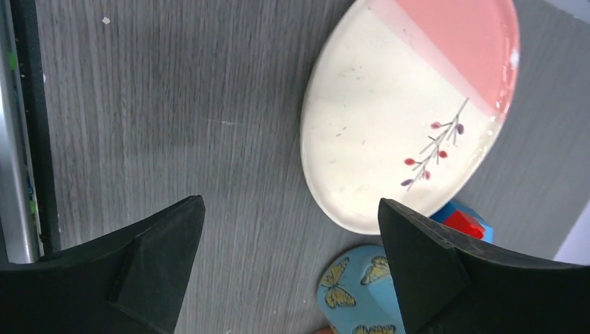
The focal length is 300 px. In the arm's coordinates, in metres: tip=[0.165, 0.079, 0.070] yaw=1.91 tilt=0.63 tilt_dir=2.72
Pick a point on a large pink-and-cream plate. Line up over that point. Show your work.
Large pink-and-cream plate: pixel (408, 95)
Going straight down, the gripper lands at: (249, 162)
Offset right in the image ≈ 0.126 m
Offset up in the image ≈ 0.034 m
Image right, in the arm's axes = (cos(yaw), sin(yaw)) = (cos(1.91), sin(1.91)) = (-0.333, 0.943)
Image up, in the arm's axes = (-sin(yaw), cos(yaw)) = (-0.943, -0.333)
Move = offset right × image right + offset up × image up = 0.126 × (-0.333, 0.943) + 0.034 × (-0.943, -0.333) = (-0.074, 0.107) m
Target = tip + move = (0.165, 0.079) + (-0.074, 0.107) = (0.091, 0.186) m
Distance to move = √((-0.074)² + 0.107²) = 0.130 m
Lined up to begin with (within 0.02 m)? 0.130 ≥ 0.02, so no
